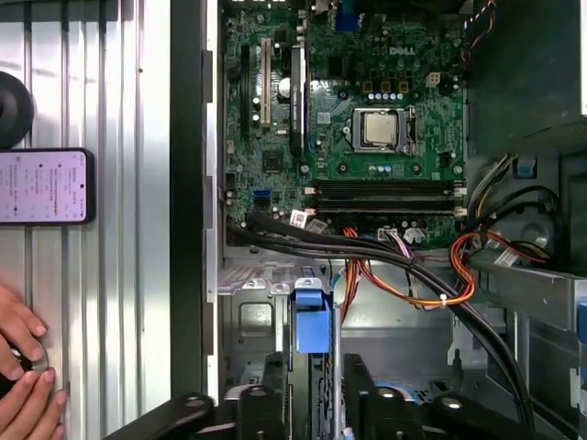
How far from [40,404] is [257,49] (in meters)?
0.423

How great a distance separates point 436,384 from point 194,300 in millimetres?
296

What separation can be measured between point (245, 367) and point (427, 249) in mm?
227

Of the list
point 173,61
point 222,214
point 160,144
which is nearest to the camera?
point 173,61

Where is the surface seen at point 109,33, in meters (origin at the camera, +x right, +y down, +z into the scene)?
(-0.198, -0.205, 0.385)

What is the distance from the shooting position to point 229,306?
381mm

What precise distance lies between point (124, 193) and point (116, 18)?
18.9cm

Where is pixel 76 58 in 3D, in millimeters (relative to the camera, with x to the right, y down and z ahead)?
(-233, -178, 384)

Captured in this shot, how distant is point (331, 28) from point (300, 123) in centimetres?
14.1

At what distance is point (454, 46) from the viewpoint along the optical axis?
14.54 inches

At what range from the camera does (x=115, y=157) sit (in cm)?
38.5

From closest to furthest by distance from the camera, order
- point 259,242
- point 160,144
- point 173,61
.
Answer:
point 173,61, point 259,242, point 160,144

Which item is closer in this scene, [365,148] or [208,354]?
[208,354]

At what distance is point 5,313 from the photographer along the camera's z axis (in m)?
0.354

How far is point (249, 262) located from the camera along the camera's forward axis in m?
0.375

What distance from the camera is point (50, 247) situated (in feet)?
1.257

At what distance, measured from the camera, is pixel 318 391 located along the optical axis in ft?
0.764

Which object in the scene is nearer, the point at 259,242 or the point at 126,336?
the point at 259,242

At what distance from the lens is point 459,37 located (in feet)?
1.210

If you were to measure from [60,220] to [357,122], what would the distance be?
1.052 ft

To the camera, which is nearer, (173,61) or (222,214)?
(173,61)

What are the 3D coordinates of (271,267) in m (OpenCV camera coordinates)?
(-0.022, 0.041, 0.353)

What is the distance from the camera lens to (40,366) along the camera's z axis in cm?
37.6
